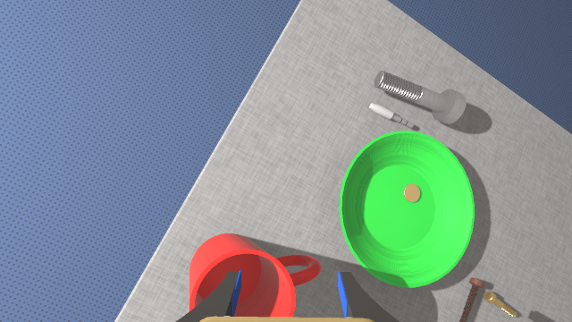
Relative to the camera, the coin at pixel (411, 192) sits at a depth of 0.40 metres.
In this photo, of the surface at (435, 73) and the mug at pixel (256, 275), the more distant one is the surface at (435, 73).
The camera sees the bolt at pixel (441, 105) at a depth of 0.39 metres.
